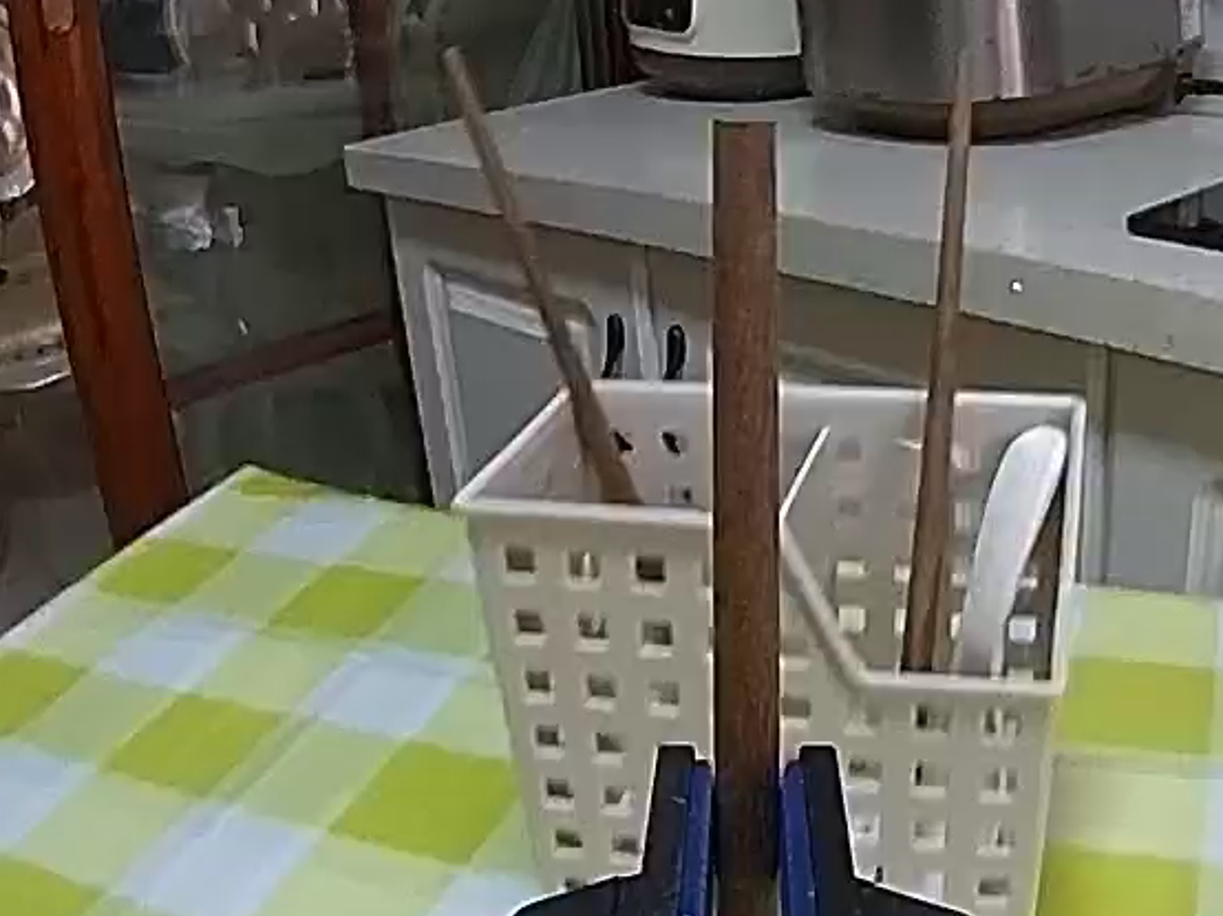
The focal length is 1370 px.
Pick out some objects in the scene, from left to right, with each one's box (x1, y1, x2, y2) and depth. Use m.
white wall cabinet: [391, 207, 660, 505], 1.185 m
white wall cabinet: [647, 254, 1108, 581], 0.849 m
white spoon: [954, 424, 1071, 678], 0.354 m

